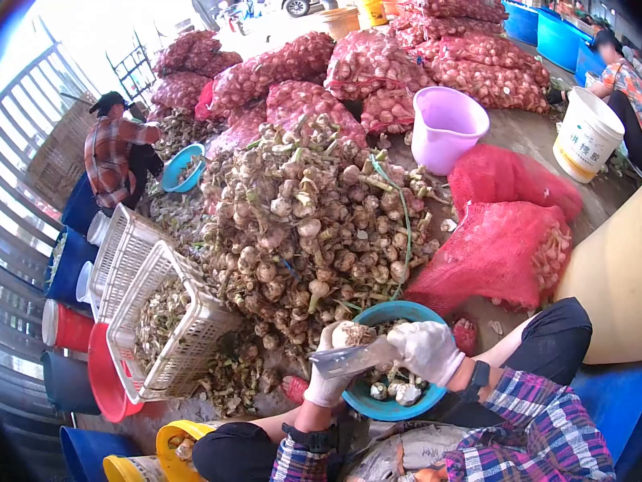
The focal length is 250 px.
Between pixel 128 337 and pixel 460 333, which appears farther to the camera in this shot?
pixel 128 337

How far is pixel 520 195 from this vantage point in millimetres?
560

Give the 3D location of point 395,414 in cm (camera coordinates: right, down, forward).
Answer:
(17.3, 41.4, 45.9)

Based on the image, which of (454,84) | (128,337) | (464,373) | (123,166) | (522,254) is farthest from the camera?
(123,166)

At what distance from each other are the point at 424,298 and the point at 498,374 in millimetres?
393

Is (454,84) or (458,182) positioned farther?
(454,84)

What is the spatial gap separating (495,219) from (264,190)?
25.22 inches

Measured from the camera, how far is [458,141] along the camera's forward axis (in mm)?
642

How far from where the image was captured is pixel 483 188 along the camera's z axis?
1.963 feet

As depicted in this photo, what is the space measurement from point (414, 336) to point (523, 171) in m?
0.651

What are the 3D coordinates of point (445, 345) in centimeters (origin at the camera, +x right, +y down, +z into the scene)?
(18.1, 15.3, 30.4)

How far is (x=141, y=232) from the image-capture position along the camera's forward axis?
83.1cm

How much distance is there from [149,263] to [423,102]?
1.157m

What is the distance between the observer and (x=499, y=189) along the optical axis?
578 millimetres

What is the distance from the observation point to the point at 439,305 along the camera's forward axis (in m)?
0.621

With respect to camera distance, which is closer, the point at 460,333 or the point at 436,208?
the point at 460,333

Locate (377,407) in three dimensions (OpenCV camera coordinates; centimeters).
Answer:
(13.6, 41.3, 49.6)

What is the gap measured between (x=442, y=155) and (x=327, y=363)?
0.711 meters

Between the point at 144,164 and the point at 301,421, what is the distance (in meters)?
1.548

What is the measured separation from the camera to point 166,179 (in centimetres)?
131.7

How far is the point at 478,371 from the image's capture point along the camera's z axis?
25.9 cm

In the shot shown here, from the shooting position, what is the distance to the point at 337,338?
35.5cm

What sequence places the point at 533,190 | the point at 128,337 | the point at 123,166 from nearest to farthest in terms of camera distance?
the point at 533,190 → the point at 128,337 → the point at 123,166
